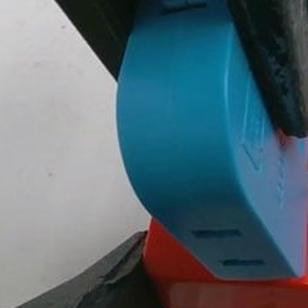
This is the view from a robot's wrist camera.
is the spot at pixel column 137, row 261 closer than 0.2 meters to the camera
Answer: yes
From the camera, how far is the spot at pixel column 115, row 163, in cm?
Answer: Somewhere near 25.4 centimeters.
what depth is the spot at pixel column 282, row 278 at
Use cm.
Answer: 11.1 centimeters, roughly.
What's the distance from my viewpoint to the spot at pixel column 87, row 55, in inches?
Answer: It's roughly 12.0 inches from the lens.
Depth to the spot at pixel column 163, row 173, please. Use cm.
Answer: Maybe 7.6 centimeters.
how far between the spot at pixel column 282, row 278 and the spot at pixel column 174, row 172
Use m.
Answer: That's roughly 0.050 meters.
